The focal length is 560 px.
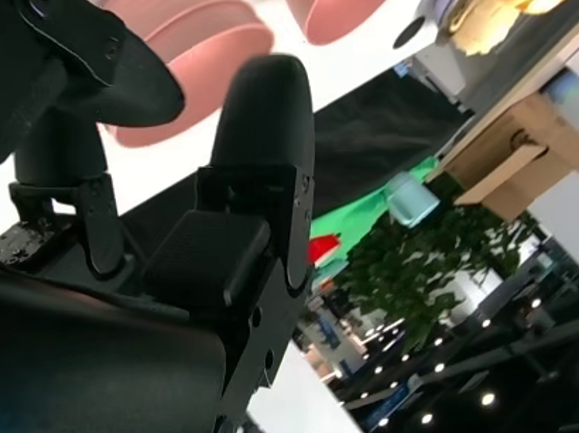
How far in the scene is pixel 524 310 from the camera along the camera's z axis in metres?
5.877

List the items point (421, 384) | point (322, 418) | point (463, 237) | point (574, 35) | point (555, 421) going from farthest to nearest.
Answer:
point (421, 384)
point (555, 421)
point (463, 237)
point (322, 418)
point (574, 35)

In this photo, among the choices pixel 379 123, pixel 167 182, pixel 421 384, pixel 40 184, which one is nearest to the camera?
pixel 40 184

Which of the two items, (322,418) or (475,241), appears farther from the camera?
(475,241)

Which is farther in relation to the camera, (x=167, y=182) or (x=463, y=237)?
(x=463, y=237)

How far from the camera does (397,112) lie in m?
1.088

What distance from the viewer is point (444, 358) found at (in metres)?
5.948

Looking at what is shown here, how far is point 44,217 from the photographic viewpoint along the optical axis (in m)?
0.122

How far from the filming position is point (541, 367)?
5.738 meters

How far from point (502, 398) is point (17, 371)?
6416 mm

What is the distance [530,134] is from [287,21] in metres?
1.659

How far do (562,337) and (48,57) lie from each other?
623.1cm

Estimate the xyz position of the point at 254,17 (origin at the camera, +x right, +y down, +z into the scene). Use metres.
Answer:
(-0.021, -0.122, 0.338)

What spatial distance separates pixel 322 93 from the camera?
2.435 ft

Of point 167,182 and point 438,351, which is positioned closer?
point 167,182

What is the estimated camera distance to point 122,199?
0.582 meters

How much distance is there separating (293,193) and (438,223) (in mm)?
3995

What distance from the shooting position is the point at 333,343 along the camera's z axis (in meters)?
6.228

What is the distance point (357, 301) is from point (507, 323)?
8.289ft

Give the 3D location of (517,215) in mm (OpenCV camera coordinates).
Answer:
(853, -7, 2171)

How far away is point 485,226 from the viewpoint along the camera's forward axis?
407.4 centimetres

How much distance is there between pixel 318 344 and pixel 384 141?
5431mm

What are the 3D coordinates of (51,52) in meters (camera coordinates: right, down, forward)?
(-0.037, -0.025, 0.082)
